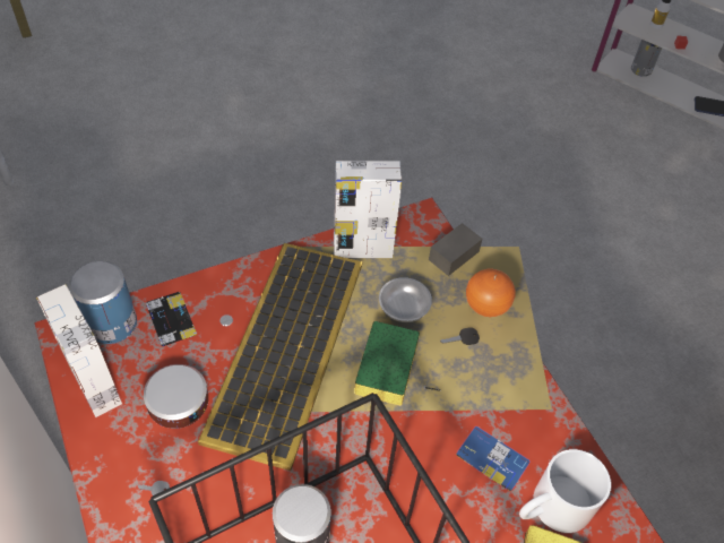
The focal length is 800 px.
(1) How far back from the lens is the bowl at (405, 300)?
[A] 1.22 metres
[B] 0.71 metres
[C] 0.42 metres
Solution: [A] 1.22 metres
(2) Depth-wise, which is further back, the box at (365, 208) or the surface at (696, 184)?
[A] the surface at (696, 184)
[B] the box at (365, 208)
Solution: [A] the surface at (696, 184)
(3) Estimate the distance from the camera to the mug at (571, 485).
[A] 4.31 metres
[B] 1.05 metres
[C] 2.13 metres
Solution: [B] 1.05 metres
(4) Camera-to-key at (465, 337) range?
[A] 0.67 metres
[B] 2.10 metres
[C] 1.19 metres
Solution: [C] 1.19 metres
